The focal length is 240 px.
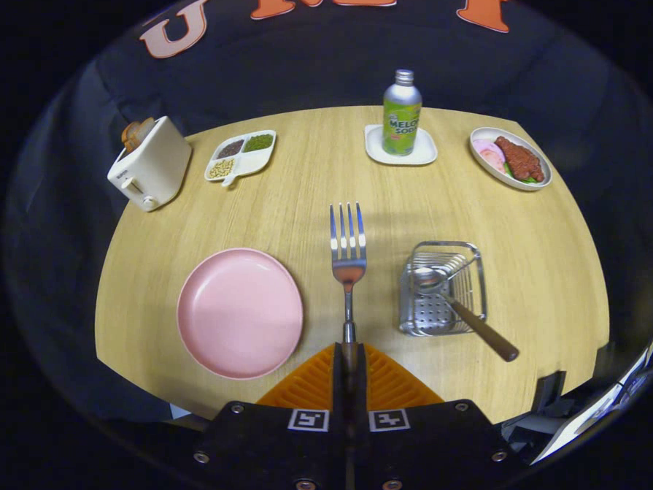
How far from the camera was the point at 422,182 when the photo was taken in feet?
1.209

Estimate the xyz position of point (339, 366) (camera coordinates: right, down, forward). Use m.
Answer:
(0.005, 0.072, 0.110)

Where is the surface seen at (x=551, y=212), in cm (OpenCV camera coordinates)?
(41.6, -7.6, 29.2)

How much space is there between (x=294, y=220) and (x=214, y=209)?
0.578 feet

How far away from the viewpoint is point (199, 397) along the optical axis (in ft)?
0.854

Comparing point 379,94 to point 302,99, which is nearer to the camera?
point 379,94

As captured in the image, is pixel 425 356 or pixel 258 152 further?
pixel 258 152

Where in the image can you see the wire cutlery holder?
(443,288)

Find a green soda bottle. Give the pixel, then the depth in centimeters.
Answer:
[402,113], 30.5 centimeters

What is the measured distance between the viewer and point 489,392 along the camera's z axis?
0.196 metres

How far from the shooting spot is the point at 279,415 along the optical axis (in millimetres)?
60

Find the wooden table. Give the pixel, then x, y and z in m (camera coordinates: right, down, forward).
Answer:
(314, 190), at (-0.021, -0.107, 0.399)

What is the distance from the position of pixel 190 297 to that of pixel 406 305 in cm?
31.2

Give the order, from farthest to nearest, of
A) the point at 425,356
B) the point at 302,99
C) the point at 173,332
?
the point at 302,99 > the point at 173,332 > the point at 425,356

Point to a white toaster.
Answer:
(149, 165)

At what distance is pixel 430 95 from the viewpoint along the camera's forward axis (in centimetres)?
50.1

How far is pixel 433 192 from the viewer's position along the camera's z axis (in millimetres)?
356

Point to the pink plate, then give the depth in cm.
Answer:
[240, 311], 31.2 cm

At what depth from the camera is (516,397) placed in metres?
0.177

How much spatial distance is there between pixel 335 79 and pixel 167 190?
0.526m

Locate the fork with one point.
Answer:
(348, 252)

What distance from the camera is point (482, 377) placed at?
21.1 cm

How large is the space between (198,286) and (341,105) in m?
0.641
